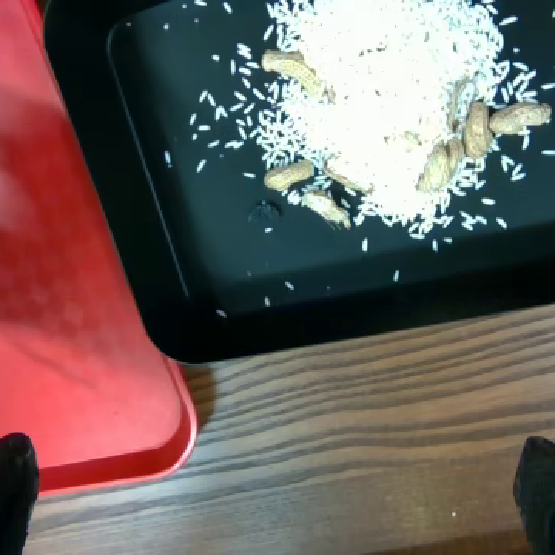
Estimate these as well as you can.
(1) The gripper tips — how far from the red tray located at <39, 363> (inches)? Answer in a sentence.
Solution: I'd put it at 10.8 in.
